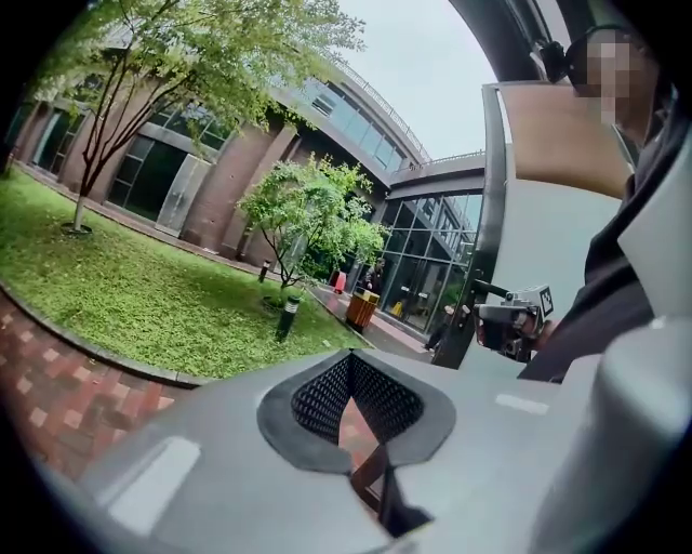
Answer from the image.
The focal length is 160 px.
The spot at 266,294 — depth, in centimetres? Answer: About 301.8 cm
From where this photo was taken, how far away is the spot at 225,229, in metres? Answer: About 4.412 m
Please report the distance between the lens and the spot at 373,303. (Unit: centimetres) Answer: About 325.5 cm
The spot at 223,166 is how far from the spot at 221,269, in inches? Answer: About 145.1 in
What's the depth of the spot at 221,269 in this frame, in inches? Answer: About 123.2 in
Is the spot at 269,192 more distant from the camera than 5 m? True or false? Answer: False
